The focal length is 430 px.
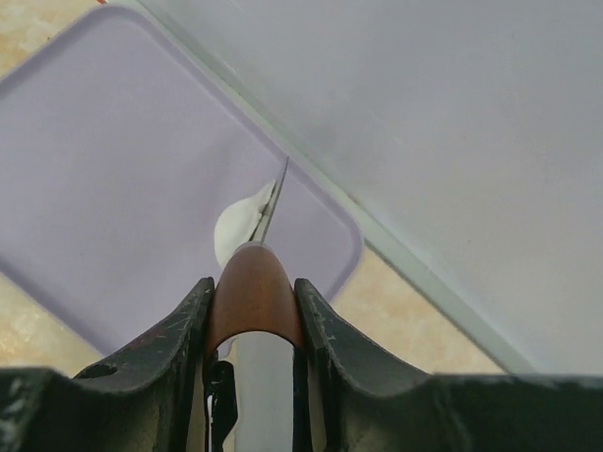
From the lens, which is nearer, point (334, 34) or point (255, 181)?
point (334, 34)

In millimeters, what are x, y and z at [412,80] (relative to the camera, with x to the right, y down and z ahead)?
(70, -93, 275)

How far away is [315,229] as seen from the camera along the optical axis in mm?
384

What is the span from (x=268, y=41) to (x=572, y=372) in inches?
17.02

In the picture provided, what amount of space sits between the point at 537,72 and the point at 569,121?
0.112ft

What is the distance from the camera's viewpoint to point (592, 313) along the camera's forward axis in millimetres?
354

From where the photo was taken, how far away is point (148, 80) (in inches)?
13.47

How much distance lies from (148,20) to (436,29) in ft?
0.769

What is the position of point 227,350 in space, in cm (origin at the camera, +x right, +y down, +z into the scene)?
(-1.7, 2.8, 9.6)

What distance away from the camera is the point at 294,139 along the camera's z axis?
38.7cm

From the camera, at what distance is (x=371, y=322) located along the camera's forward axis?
39.8cm

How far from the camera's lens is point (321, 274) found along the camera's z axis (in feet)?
1.244

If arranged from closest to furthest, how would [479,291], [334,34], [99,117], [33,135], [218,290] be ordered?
1. [218,290]
2. [334,34]
3. [33,135]
4. [99,117]
5. [479,291]

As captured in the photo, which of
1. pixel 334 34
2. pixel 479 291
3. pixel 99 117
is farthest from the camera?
pixel 479 291

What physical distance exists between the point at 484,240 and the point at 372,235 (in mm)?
99

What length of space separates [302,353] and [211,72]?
0.316 m

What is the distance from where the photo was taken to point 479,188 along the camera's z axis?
31.9cm

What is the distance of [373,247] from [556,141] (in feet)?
0.637

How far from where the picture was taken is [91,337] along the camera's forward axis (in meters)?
0.301

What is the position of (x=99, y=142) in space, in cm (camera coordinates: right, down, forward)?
(-15.8, -6.5, 32.1)

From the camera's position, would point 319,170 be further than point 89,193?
Yes

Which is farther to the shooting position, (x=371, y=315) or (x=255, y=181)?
(x=371, y=315)

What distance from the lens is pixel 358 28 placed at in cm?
26.7
